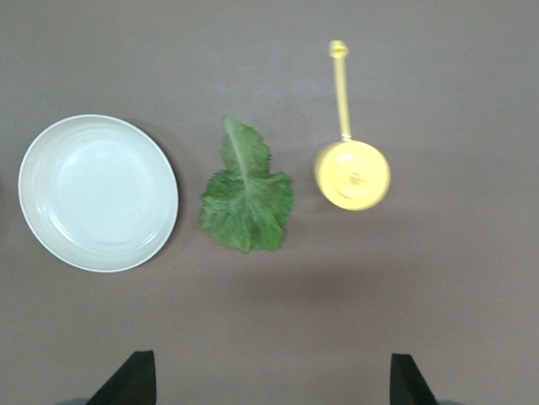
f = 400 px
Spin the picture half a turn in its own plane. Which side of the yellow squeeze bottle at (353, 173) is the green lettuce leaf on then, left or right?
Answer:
Right
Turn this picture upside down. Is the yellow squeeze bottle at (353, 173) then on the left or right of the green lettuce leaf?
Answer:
Left
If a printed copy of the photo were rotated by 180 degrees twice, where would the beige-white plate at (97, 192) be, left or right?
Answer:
Left
